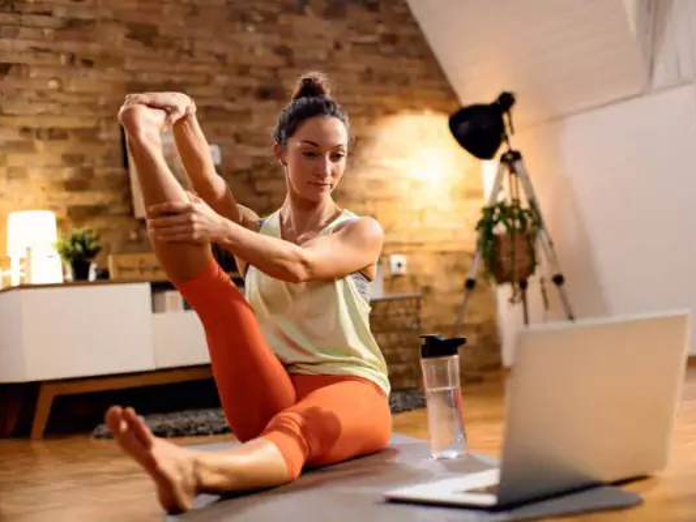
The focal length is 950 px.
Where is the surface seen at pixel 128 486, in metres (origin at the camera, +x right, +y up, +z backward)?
(-0.57, -0.59, -2.50)

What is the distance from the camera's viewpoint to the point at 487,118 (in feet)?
17.4

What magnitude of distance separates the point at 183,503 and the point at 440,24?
15.3ft

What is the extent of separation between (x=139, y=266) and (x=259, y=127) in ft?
3.64

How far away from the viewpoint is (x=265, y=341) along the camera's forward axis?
201cm

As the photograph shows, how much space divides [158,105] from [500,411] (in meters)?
2.09

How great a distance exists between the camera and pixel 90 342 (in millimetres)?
4279

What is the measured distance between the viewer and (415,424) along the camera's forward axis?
331 centimetres

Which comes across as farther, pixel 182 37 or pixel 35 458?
pixel 182 37

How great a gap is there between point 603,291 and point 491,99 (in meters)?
1.38

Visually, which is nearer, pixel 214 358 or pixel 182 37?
pixel 214 358

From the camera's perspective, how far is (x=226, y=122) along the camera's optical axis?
17.0 ft

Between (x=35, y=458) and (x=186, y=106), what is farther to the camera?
(x=35, y=458)

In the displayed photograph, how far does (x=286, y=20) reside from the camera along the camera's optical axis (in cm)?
547

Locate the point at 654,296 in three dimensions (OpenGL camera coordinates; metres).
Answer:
(1.63, -0.19, -5.06)

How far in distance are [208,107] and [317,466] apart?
3.42 m

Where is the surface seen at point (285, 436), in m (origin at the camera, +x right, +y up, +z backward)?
(-0.12, -0.34, -1.84)

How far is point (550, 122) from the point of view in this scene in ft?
18.4

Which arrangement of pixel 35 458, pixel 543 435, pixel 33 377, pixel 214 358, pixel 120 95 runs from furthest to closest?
pixel 120 95 → pixel 33 377 → pixel 35 458 → pixel 214 358 → pixel 543 435

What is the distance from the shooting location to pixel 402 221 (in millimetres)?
5700

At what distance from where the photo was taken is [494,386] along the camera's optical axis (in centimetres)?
486

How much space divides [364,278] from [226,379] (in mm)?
479

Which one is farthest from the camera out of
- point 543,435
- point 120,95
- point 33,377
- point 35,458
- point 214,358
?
point 120,95
